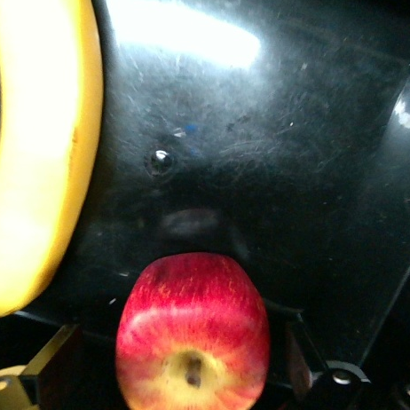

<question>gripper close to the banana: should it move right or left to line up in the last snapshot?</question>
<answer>left</answer>
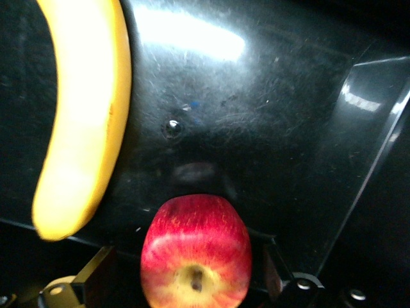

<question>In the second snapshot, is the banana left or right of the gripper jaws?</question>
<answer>left</answer>
